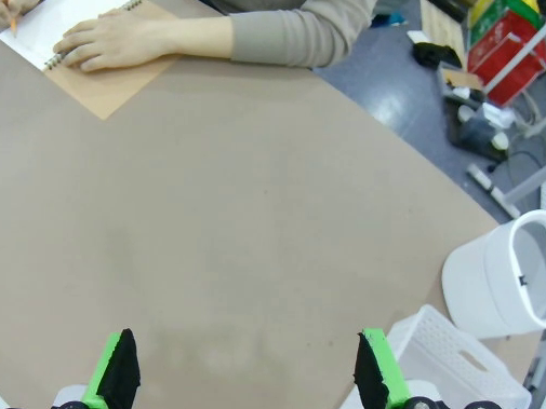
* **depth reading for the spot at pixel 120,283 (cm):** 40
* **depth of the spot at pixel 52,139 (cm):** 44
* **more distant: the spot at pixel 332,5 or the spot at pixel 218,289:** spot at pixel 332,5
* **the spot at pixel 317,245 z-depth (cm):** 46
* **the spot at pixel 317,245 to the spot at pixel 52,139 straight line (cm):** 36
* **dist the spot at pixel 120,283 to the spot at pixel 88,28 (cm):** 35
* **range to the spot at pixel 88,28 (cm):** 47
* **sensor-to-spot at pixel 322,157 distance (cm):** 51
